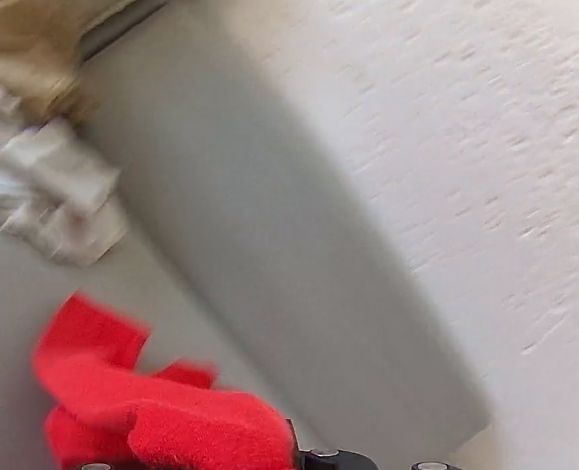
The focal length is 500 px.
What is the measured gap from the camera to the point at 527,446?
829 mm

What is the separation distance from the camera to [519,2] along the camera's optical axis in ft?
2.26

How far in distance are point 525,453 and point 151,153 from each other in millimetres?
868

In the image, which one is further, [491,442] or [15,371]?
[491,442]

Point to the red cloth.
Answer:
[158, 399]

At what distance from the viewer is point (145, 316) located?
0.57 meters

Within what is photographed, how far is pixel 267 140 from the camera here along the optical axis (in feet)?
2.38

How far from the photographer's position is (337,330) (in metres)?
0.71

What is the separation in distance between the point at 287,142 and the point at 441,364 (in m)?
0.41

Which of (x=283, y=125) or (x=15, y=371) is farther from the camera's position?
(x=283, y=125)

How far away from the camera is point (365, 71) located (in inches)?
30.63

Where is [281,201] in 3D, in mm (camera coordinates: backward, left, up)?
(-718, 12, 48)

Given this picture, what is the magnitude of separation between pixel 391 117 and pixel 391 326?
0.33 metres

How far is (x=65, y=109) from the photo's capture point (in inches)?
23.21

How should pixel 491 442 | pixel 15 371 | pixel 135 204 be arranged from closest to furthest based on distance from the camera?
pixel 15 371 < pixel 135 204 < pixel 491 442

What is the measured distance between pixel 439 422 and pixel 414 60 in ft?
1.90

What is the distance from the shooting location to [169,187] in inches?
27.63

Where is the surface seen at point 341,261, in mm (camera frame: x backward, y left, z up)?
(-721, -76, -38)
